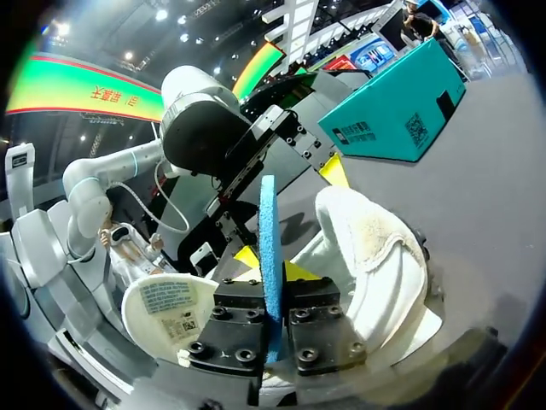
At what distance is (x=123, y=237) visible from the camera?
86.6 cm

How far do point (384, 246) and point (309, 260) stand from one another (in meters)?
0.063

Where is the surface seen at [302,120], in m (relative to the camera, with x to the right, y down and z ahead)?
(0.370, -1.043, 2.270)

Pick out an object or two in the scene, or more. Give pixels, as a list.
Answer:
- white tongue (171, 307)

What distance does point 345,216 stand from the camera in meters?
0.079

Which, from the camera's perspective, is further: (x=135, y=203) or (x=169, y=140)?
(x=135, y=203)

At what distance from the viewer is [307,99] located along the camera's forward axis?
2.202 meters

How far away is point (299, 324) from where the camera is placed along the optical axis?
61mm

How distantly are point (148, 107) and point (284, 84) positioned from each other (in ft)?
15.453

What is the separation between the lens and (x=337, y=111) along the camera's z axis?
13.87 inches

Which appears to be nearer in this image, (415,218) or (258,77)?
(415,218)

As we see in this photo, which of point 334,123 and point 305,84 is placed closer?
point 334,123

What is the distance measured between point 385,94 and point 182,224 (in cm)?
304.4

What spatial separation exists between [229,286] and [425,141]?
327 millimetres

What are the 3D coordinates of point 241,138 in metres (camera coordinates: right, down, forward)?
(-0.032, -0.057, 0.167)

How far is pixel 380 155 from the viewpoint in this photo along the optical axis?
0.325 metres

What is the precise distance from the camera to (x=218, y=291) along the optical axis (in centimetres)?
7.7

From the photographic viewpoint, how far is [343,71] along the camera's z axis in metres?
2.087
